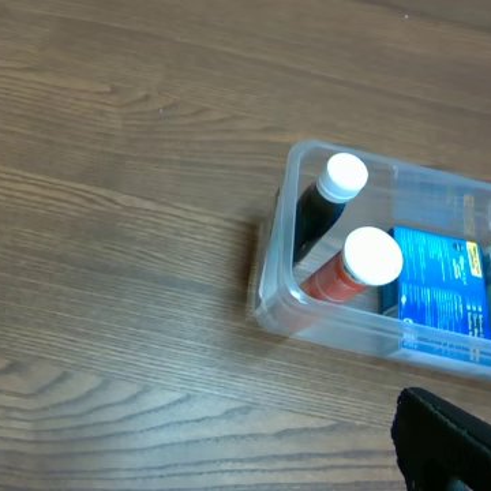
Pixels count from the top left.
Is the round white cap seen at (341,179)'s width bigger than 6 cm?
no

checking depth order, the round white cap seen at (341,179) or the blue box seen at (435,295) nearer the camera?
The round white cap is nearer.

